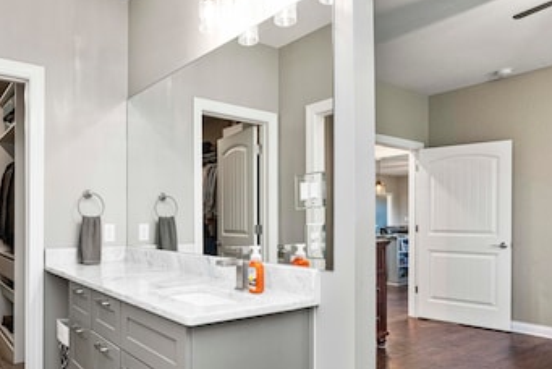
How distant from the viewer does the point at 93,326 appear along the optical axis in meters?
1.86

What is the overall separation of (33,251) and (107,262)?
48 cm

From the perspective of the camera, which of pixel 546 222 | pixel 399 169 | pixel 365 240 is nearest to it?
pixel 365 240

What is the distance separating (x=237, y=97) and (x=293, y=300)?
108cm

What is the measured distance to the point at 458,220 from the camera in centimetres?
525

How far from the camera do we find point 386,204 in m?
11.3

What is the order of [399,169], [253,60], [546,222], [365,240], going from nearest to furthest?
[365,240], [253,60], [546,222], [399,169]

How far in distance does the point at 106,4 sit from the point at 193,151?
4.63ft

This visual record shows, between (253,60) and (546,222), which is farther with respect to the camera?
(546,222)

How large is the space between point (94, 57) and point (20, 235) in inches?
57.0

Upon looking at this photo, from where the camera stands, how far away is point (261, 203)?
2028mm

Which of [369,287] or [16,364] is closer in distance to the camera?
[369,287]

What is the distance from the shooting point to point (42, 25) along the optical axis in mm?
2605

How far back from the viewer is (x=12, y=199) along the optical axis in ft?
12.0

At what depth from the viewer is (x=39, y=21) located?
2593 millimetres

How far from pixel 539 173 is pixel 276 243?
3.97m

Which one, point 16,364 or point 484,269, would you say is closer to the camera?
point 16,364

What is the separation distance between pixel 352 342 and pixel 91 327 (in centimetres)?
118

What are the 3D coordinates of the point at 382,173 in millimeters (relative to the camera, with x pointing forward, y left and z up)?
(10895, -2400, 213)

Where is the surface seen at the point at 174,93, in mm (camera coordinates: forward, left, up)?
(2540, 627, 545)

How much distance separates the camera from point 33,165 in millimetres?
2469

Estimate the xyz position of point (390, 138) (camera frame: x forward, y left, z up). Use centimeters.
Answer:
(509, -120, 49)

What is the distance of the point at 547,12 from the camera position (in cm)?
360
